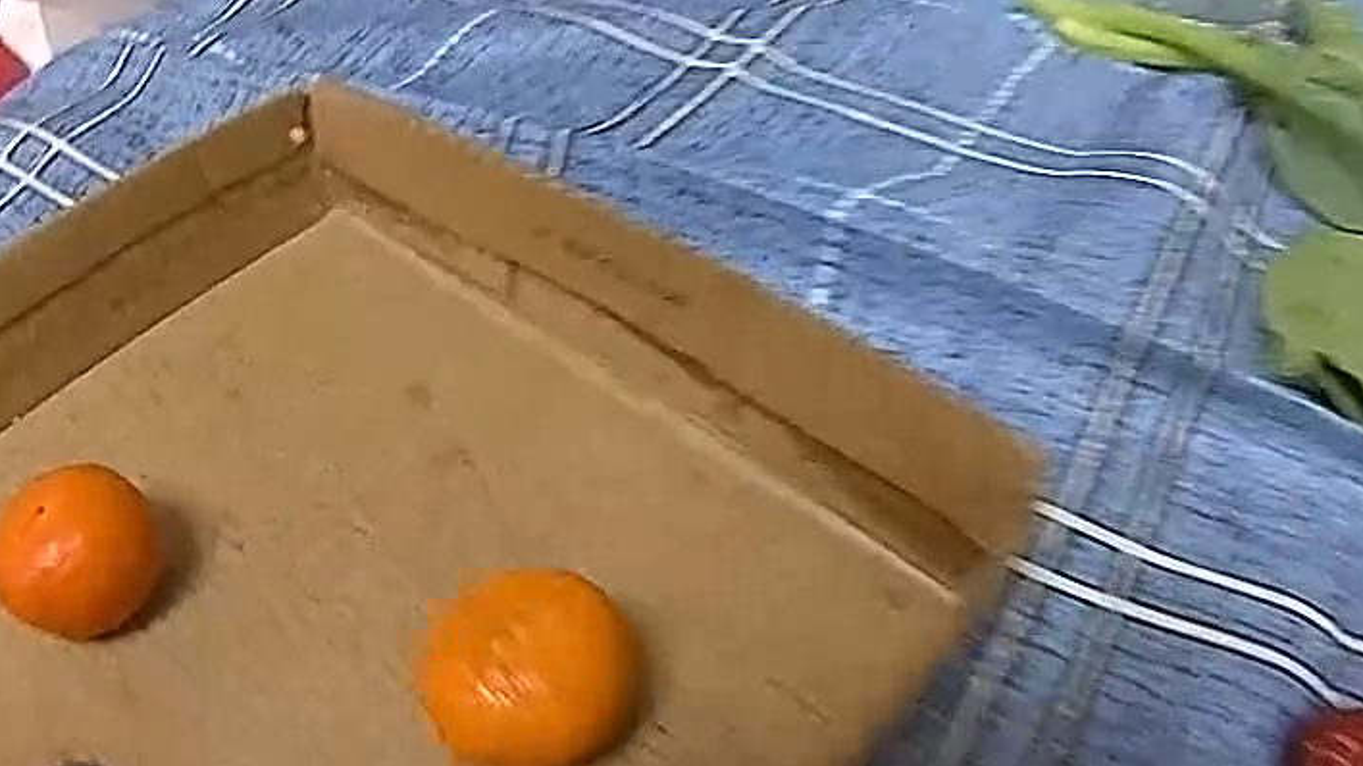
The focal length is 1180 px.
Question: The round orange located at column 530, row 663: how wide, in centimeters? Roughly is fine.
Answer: Approximately 3 centimeters.

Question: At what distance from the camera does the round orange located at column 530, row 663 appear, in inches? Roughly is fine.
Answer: Approximately 7 inches.

